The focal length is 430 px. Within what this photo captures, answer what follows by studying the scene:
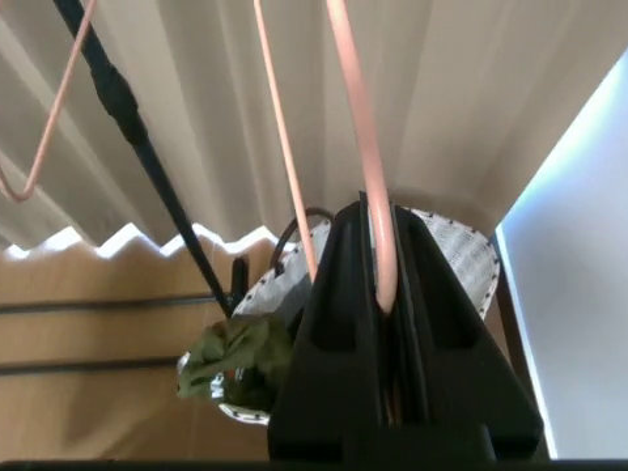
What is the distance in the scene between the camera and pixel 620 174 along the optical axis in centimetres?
71.1

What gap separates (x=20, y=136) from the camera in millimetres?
877

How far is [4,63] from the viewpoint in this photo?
744mm

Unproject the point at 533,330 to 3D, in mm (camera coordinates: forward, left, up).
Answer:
(1014, -544, -236)

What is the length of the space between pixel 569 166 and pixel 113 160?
3.274 ft

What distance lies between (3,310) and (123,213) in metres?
0.375

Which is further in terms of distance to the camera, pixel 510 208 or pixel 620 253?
pixel 510 208

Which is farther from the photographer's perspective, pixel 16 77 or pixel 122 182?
pixel 122 182

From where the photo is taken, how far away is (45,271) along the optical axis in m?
1.165

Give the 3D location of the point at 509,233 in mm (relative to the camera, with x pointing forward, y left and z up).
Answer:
(1122, -533, 5)

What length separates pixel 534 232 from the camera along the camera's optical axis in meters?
0.996

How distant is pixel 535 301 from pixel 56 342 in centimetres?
118.4

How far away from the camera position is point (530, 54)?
2.383ft

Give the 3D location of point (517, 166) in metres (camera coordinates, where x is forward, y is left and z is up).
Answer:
(0.943, -0.467, 0.158)

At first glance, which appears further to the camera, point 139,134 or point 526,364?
point 526,364

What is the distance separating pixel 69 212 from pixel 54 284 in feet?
0.676

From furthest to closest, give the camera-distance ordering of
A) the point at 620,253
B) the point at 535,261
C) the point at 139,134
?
the point at 535,261 > the point at 620,253 > the point at 139,134

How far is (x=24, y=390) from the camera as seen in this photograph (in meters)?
1.045

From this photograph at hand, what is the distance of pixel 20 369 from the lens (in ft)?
3.484

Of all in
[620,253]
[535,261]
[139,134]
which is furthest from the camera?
[535,261]

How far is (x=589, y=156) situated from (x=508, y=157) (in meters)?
0.176

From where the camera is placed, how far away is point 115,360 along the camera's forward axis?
1.071m

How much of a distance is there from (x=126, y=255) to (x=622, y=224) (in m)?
1.158
